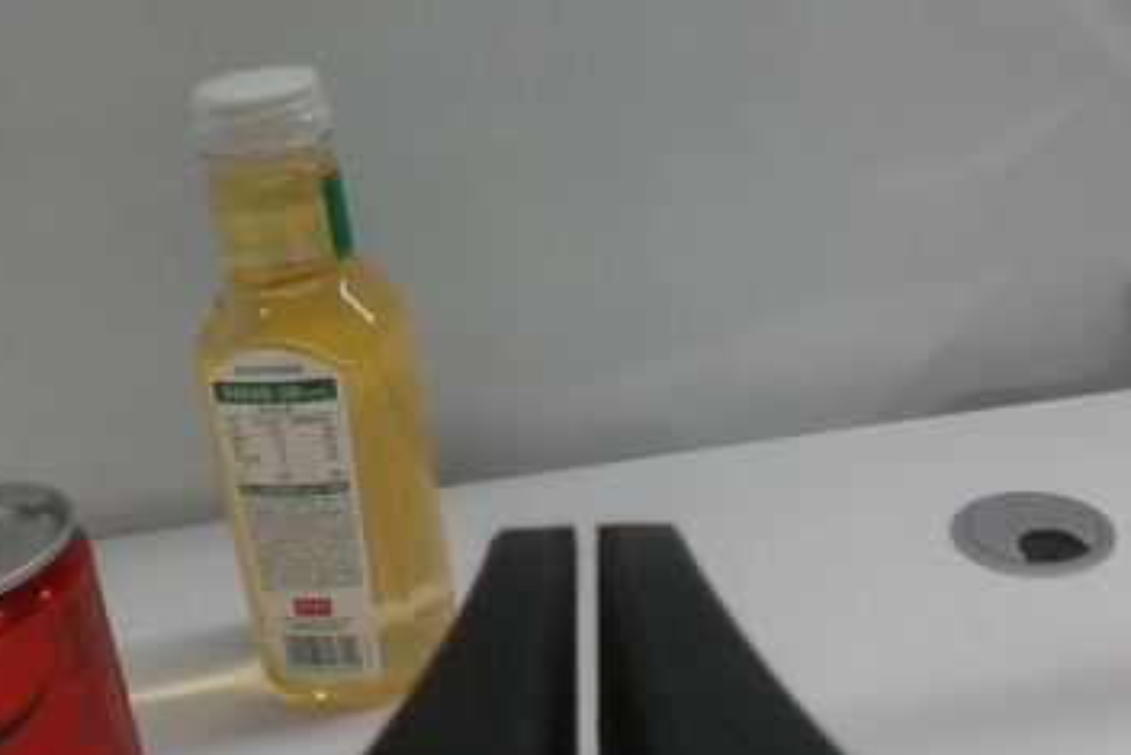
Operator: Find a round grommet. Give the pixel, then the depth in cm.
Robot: (1029, 531), 52 cm
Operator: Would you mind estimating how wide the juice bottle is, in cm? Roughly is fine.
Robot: 7 cm
